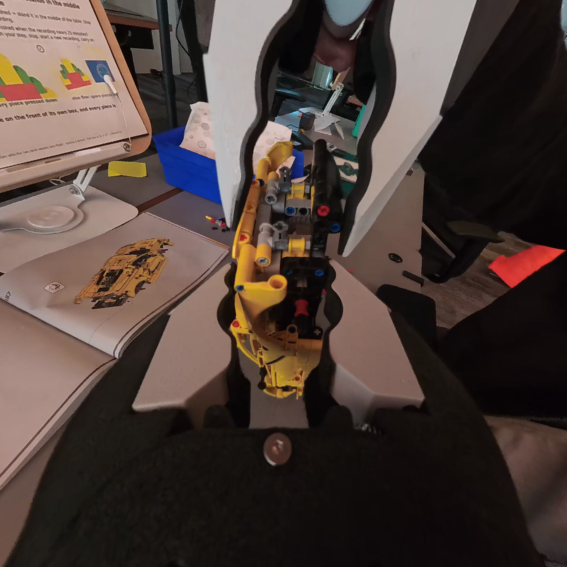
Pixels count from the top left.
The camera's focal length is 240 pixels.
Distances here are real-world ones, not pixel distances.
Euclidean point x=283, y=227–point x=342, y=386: 79 mm.
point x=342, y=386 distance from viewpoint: 69 mm.
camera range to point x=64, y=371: 255 mm.
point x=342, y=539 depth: 39 mm.
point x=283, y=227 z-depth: 120 mm.
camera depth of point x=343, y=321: 88 mm.
